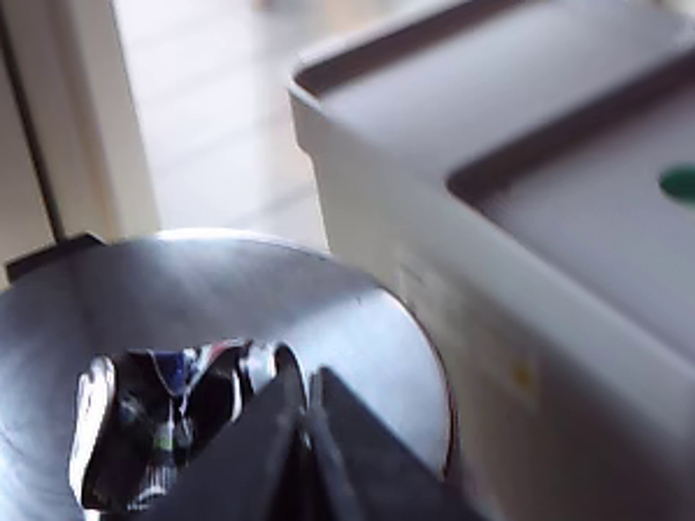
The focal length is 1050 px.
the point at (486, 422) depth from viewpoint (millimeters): 680
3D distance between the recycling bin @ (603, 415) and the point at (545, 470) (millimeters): 99
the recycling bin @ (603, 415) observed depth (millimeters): 559
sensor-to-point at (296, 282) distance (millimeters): 580
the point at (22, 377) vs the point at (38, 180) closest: point at (22, 377)
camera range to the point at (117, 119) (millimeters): 762
